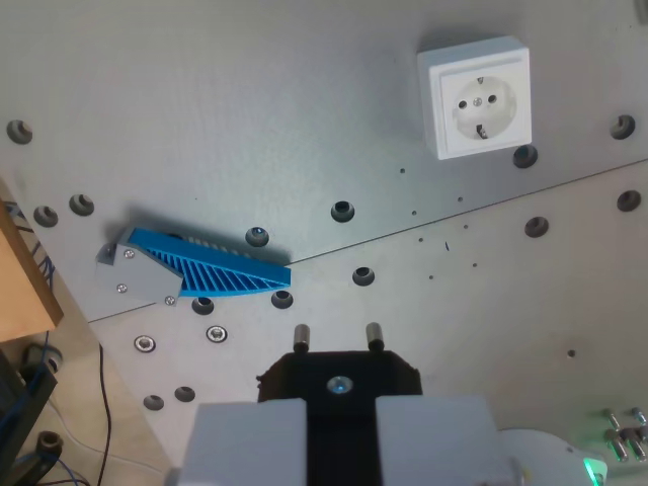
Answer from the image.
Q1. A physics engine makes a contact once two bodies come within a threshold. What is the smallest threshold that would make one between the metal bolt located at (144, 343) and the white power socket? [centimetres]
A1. 29 cm

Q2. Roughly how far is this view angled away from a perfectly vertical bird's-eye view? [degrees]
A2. 27 degrees

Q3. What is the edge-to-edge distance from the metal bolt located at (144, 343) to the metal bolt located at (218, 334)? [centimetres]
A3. 5 cm

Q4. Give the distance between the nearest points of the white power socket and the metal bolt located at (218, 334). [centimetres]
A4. 23 cm

